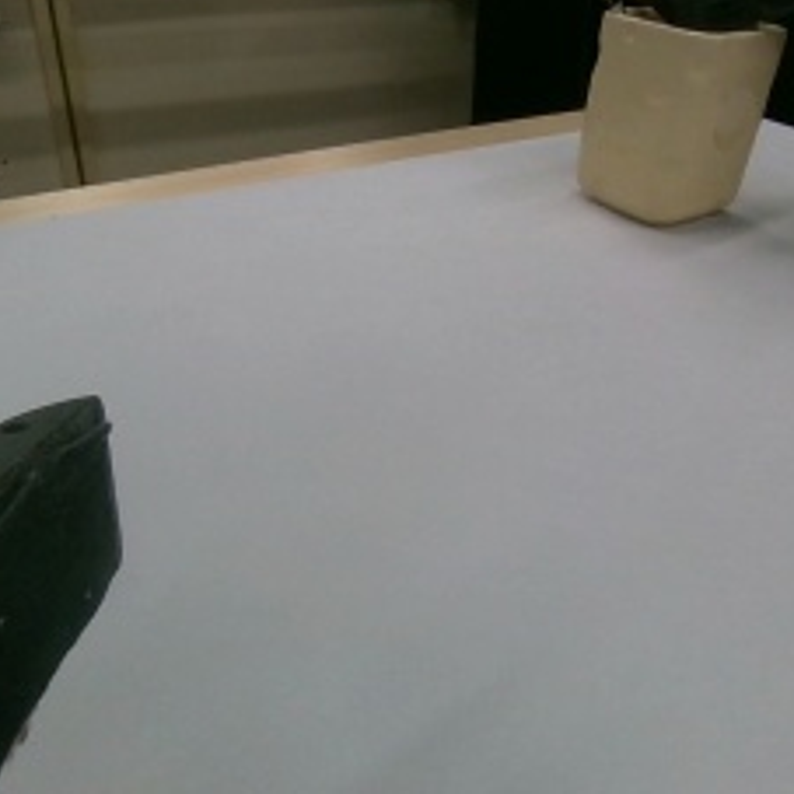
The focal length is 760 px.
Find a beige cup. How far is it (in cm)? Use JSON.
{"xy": [680, 82], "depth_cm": 40.4}
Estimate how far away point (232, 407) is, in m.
0.284
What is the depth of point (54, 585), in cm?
7.7
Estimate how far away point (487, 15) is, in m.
1.410
